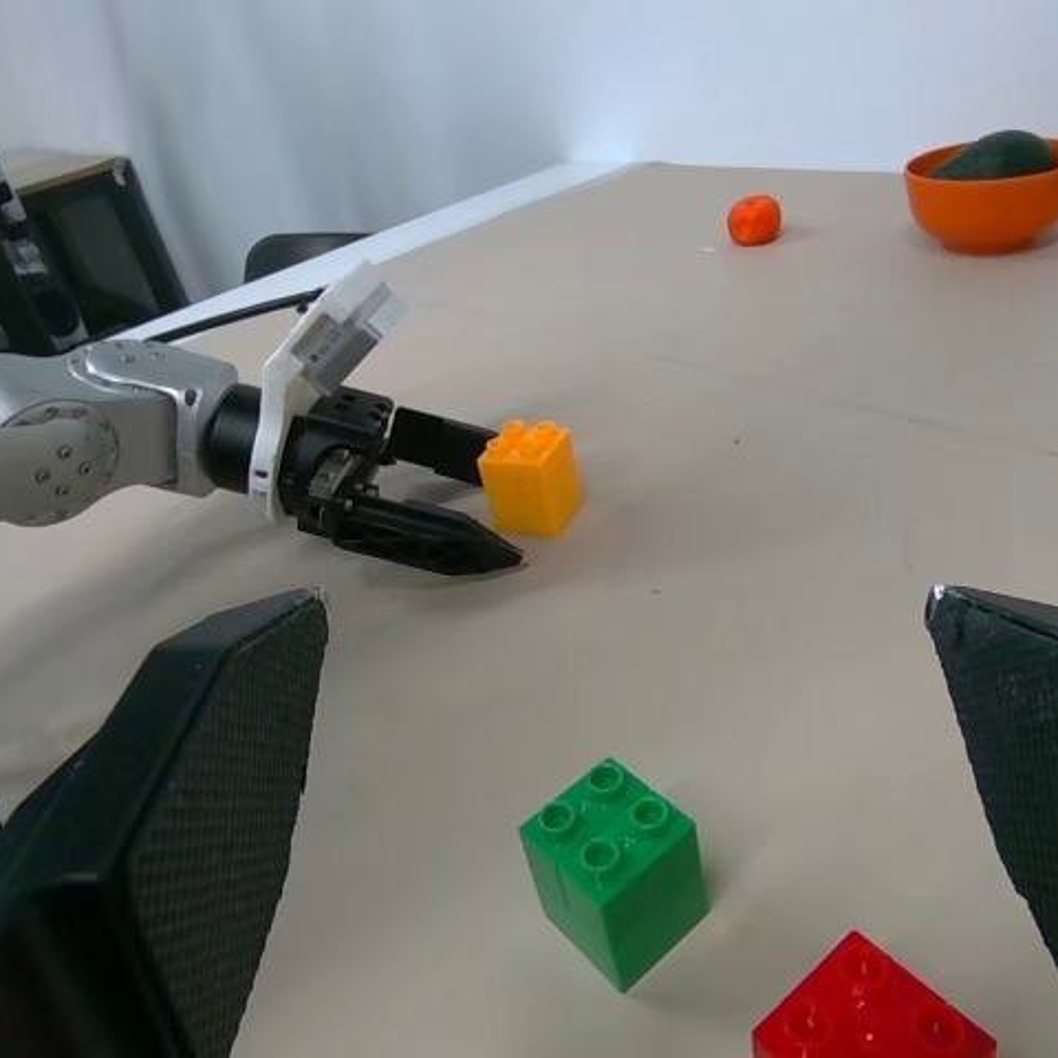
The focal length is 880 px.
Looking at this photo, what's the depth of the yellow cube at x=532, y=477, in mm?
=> The camera is 353 mm from the yellow cube at x=532, y=477.
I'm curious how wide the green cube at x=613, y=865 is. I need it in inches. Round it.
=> About 2 in.
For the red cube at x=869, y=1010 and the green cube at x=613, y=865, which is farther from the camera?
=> It's the green cube.
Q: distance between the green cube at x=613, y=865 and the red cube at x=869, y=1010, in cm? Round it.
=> Just about 6 cm.
